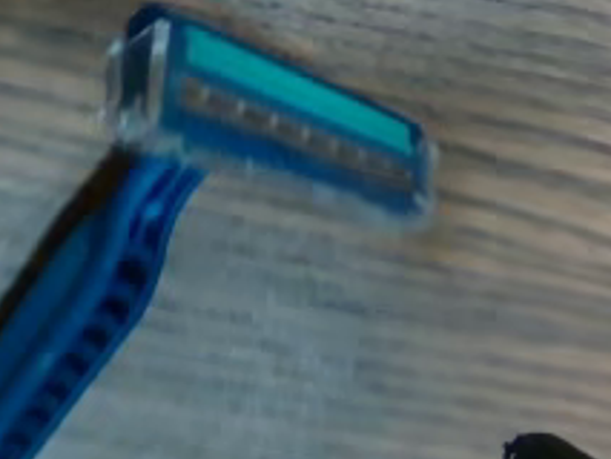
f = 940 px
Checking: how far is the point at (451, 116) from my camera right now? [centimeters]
About 10.8 centimeters.
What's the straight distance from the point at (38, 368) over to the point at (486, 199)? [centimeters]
About 5.6 centimeters.
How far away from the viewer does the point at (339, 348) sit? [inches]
About 4.8 inches.
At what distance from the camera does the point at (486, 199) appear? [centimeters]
About 11.4 centimeters.
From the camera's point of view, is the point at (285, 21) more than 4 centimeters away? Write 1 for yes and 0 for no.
1
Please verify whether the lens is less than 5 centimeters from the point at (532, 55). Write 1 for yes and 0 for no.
0
